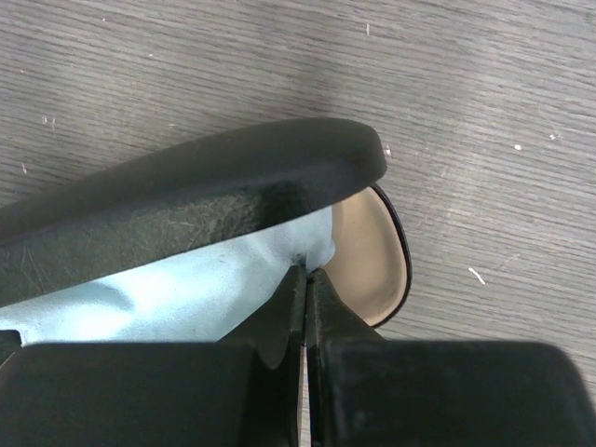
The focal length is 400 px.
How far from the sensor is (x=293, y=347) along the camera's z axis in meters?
0.078

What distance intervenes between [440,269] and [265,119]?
0.286 feet

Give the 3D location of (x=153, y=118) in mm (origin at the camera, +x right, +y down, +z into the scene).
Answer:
(-51, -37, 144)

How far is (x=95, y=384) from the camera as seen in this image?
0.033m

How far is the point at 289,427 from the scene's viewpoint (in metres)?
0.063

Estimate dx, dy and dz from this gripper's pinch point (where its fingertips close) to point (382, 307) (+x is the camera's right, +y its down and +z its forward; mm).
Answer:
(29, 12, 2)

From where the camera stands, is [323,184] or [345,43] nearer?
[323,184]

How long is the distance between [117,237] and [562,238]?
0.493 feet

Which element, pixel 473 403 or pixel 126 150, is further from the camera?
pixel 126 150

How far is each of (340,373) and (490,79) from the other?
12.8 centimetres

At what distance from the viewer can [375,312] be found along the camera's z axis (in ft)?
0.498

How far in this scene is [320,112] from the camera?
0.138m

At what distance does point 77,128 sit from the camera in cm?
14.8

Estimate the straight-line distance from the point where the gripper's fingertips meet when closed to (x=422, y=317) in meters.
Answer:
0.054

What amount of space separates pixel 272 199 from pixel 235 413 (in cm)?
6.4

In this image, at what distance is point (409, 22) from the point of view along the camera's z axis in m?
0.127

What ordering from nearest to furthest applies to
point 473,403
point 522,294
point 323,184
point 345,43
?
point 473,403 → point 323,184 → point 345,43 → point 522,294

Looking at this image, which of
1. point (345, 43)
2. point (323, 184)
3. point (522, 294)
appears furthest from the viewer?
point (522, 294)

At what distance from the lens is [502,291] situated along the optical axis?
156 millimetres

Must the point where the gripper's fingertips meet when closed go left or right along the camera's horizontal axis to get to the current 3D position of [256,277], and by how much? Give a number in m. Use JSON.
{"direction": "left", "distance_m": 0.018}

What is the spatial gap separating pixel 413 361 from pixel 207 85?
127mm

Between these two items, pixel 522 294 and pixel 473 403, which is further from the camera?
pixel 522 294

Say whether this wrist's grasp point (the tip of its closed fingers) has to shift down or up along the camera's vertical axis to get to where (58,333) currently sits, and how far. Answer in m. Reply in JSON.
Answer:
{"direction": "down", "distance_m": 0.025}

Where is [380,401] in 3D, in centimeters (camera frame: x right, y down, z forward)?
(0.6, 1.4, 3.1)

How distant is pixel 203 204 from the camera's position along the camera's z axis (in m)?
0.091

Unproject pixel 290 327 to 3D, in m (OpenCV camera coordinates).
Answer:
(-0.002, 0.023, 0.089)

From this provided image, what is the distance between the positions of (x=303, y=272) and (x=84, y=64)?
0.103 metres
